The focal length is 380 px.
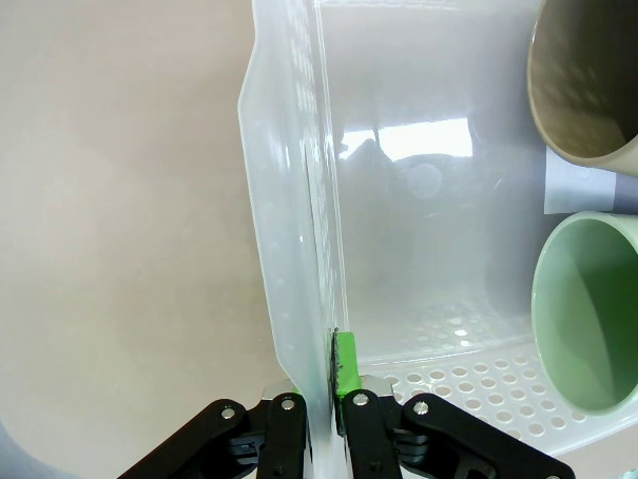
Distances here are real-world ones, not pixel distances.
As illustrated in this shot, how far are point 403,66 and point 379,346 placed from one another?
0.505ft

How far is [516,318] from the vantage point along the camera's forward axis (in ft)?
0.687

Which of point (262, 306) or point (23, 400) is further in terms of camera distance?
point (23, 400)

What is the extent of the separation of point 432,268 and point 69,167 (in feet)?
0.716

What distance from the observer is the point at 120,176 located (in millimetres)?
190

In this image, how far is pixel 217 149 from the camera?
180 millimetres

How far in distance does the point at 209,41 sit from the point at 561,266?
21.6cm

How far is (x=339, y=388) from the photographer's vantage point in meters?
0.109

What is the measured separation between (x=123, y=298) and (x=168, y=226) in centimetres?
6.2

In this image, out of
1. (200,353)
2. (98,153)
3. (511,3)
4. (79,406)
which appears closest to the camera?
(511,3)

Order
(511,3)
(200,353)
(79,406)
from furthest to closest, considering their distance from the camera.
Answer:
(79,406), (200,353), (511,3)

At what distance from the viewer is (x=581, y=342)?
0.581 feet

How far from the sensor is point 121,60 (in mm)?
168

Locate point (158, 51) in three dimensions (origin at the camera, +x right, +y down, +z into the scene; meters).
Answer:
(-0.081, -0.096, 0.166)

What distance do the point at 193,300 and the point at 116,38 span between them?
0.503 feet

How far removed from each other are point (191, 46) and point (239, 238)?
0.101 m

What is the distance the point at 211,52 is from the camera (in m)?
0.165

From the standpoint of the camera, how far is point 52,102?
0.178 meters

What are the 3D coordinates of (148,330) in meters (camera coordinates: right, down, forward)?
(-0.108, 0.058, 0.221)

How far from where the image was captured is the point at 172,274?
0.206 metres

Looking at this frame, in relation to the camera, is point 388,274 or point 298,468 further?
point 388,274

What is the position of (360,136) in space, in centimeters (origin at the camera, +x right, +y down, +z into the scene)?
(2.0, -5.0, 18.1)

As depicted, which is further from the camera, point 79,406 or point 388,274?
point 79,406
